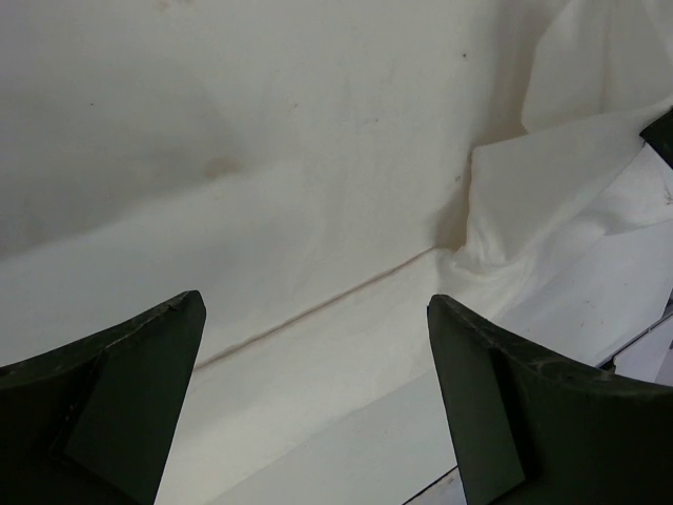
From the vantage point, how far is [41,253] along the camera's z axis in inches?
6.81

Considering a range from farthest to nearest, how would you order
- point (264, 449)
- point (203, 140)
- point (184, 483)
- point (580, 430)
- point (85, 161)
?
point (264, 449) > point (184, 483) > point (203, 140) > point (85, 161) > point (580, 430)

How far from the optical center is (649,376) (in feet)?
2.35

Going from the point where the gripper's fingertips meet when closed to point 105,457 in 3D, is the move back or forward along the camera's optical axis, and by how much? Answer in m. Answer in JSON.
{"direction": "back", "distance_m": 0.062}

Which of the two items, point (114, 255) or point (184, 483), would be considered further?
point (184, 483)

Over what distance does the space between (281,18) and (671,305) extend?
0.73 meters

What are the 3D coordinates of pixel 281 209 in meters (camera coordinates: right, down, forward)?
(-0.025, -0.025, 0.223)

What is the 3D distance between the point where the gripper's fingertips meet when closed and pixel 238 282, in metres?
0.09

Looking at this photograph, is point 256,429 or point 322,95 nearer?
point 322,95

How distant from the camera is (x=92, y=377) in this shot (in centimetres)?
8.3

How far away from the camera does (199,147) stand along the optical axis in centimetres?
18.8

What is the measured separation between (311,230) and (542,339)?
34.0cm

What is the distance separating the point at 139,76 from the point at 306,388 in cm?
21.5

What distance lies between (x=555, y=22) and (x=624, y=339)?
501 mm

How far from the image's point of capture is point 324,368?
289 mm

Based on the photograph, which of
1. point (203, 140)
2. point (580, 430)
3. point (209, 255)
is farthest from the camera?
point (209, 255)

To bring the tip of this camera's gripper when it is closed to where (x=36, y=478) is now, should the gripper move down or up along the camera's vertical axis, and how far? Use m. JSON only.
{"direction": "down", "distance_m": 0.022}

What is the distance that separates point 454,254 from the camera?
1.016ft

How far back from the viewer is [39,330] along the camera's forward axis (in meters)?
0.18

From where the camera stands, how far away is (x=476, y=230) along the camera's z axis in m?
0.29

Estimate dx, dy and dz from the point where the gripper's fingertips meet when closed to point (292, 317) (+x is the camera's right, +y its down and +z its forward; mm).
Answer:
(-17, 21, 107)

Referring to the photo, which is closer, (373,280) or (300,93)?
(300,93)

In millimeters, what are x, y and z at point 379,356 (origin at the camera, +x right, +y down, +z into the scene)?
(39, 76, 315)

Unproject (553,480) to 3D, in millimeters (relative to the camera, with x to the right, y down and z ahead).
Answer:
(38, 38, 70)

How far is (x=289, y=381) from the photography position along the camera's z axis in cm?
27.7

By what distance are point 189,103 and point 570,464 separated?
7.12 inches

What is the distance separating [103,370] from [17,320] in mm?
128
